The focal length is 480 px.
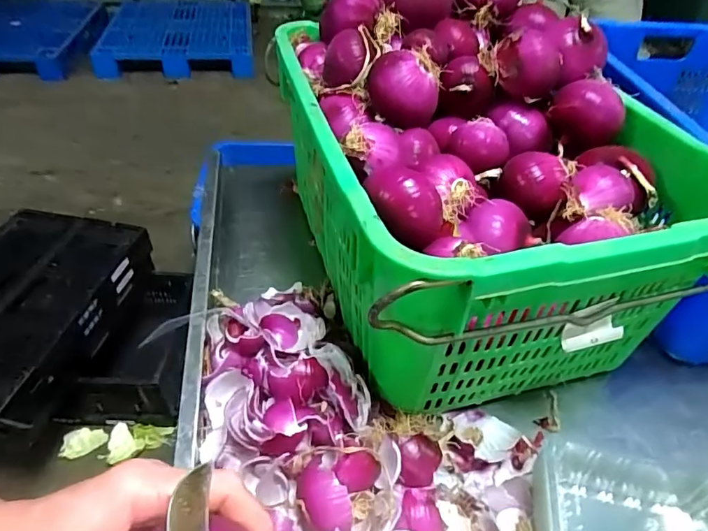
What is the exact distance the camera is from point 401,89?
0.556m

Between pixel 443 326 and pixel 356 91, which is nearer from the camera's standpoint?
pixel 443 326

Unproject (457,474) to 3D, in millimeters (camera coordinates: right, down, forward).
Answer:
(117, 235, 537)

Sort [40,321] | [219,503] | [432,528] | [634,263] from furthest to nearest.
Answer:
[40,321] → [432,528] → [634,263] → [219,503]

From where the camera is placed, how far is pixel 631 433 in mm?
597

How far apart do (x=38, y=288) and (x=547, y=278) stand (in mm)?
1262

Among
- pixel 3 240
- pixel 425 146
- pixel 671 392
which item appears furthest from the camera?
pixel 3 240

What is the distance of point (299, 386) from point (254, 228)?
37.9 cm

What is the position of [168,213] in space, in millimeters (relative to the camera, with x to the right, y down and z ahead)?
(-805, -226, 2077)

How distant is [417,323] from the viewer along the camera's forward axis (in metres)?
0.427

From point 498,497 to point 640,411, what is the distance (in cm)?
25.6

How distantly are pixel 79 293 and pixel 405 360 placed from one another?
1025 mm

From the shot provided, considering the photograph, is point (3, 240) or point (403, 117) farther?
point (3, 240)

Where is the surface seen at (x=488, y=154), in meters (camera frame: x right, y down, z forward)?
(0.162, -0.133, 0.573)

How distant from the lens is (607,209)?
486 millimetres

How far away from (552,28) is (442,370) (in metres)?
0.479

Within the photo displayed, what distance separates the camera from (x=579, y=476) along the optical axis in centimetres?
50.0

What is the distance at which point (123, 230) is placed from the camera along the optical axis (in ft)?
4.625

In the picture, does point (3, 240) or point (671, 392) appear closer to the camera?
point (671, 392)

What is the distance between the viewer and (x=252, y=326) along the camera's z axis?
24.35 inches

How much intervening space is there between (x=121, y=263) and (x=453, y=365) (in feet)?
3.522

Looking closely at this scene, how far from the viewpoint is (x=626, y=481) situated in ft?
1.627

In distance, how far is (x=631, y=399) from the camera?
0.634m
